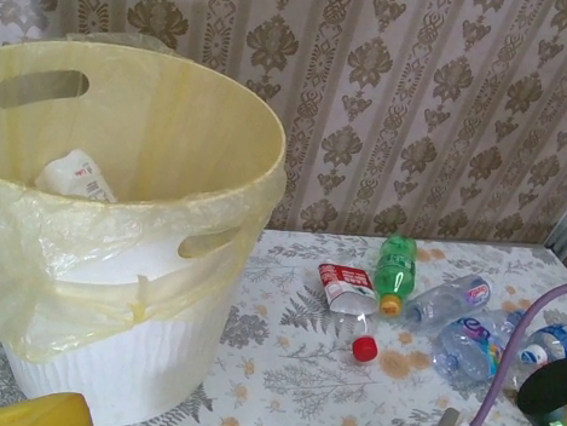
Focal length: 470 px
- From the camera, how far is point (x=444, y=186)? In cm, please.
- 83.8 centimetres from the camera.
- From the camera, how far is point (x=69, y=310)? In cm, please.
- 31.2 centimetres from the camera.
- From the camera, how far is point (x=508, y=91)? In cm, please.
- 73.8 centimetres from the camera.
- From the camera, how far is point (x=96, y=13)? In cm, please.
- 56.3 centimetres from the camera.
- From the camera, how far is point (x=219, y=70)? In cm, please.
- 63.2 centimetres from the camera.
